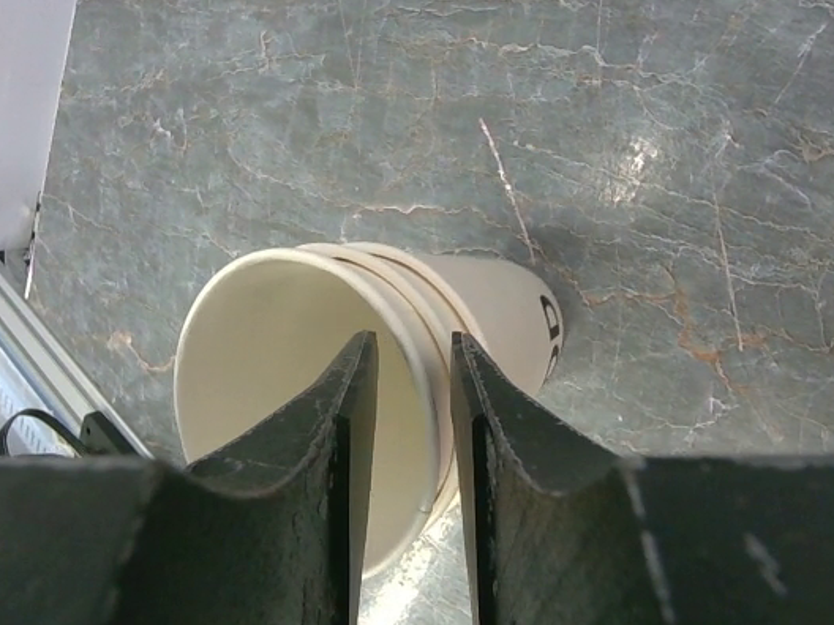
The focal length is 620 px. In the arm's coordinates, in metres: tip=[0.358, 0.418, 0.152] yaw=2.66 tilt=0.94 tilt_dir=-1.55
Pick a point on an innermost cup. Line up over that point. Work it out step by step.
Innermost cup: at (272, 321)
Going straight down, the gripper lands at: (418, 345)
Gap right in the picture ≈ -0.059 m
Gap up in the picture ≈ -0.002 m
Picture right, in the arm's axes = (cos(yaw), sin(yaw)) = (cos(2.66), sin(2.66)) = (-0.886, 0.463)
Picture up, in the arm's axes = (-sin(yaw), cos(yaw)) = (-0.463, -0.886)
Move = gap right × picture right + gap up × picture up = -0.059 × (-0.886, 0.463) + (-0.002) × (-0.463, -0.886) = (0.053, -0.026) m
Target = tip + move = (0.358, 0.418) + (0.053, -0.026) = (0.411, 0.392) m
Distance to move = √(0.053² + (-0.026)²) = 0.059 m
Already lined up (within 0.02 m)? 0.059 ≥ 0.02, so no
